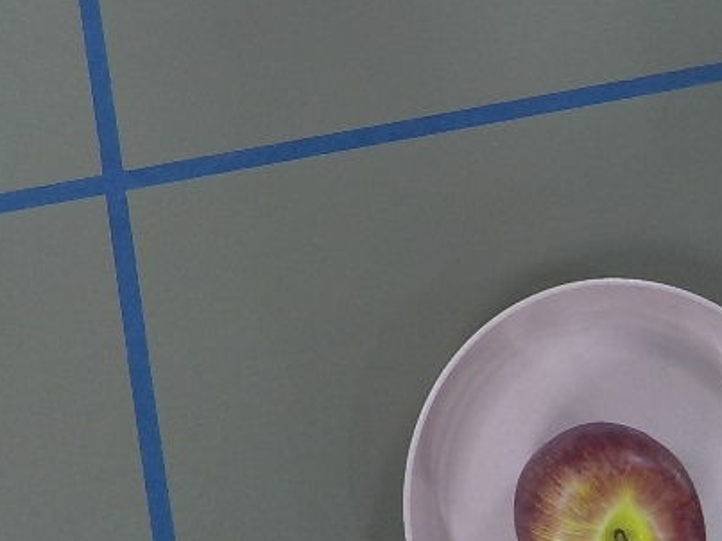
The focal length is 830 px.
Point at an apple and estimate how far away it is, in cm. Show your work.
Pixel: (606, 504)
Endpoints: (515, 522), (703, 522)
Apparent size = 703 - 515 = 188 px
Physical size: about 7.5 cm
Distance = focal length * physical size / apparent size = 830 * 7.5 / 188 = 33.1 cm
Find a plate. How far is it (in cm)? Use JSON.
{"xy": [642, 353], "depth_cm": 41.0}
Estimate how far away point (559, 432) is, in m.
0.402
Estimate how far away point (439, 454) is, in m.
0.390
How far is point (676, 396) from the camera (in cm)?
40.8
